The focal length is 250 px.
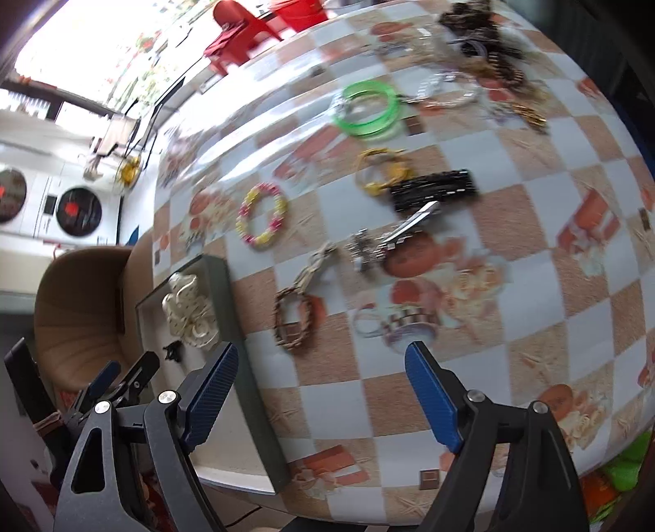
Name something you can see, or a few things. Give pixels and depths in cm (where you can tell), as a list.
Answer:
- green bangles (368, 109)
- brown woven bracelet (294, 323)
- pink-and-yellow bead bracelet (262, 221)
- checked table (532, 286): 15.6 cm

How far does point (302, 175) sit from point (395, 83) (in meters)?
0.163

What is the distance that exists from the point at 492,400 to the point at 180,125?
65.3cm

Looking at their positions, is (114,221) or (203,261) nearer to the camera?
(203,261)

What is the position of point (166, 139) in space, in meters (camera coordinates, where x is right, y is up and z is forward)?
(-0.339, 0.308, 0.415)

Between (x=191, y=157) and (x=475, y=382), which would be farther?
(x=191, y=157)

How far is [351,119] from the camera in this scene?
239mm

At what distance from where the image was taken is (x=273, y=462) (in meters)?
0.221

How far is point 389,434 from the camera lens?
19.6 centimetres

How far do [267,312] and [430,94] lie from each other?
0.303 m

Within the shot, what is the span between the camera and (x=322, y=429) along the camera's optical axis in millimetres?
224

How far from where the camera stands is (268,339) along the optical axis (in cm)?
25.9

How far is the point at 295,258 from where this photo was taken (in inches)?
9.96

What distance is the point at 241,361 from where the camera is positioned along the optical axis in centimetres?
25.6

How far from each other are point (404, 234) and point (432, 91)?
0.581 feet

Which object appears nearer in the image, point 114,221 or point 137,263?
point 137,263

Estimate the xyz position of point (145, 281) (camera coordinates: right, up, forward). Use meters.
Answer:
(-0.513, -0.005, 0.609)

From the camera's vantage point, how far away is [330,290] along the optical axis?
0.767 feet
